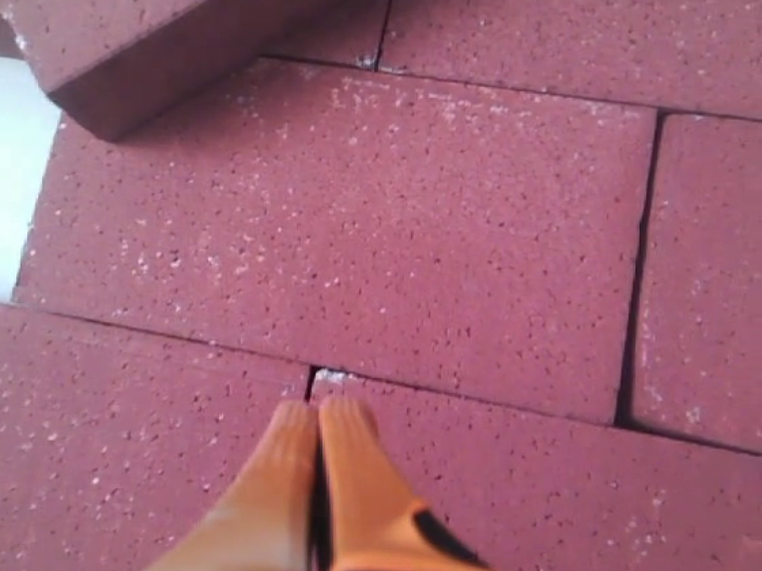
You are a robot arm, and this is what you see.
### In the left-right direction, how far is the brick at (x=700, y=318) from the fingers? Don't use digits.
Right by thirteen centimetres

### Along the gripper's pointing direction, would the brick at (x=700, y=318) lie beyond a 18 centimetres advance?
No

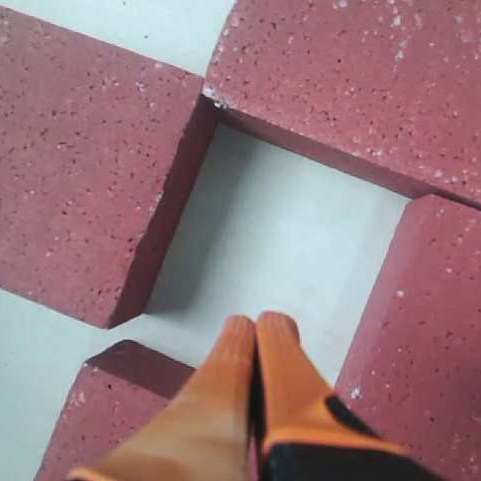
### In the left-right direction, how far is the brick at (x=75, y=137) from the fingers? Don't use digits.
Left by eight centimetres

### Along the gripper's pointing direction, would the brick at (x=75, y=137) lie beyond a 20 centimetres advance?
No

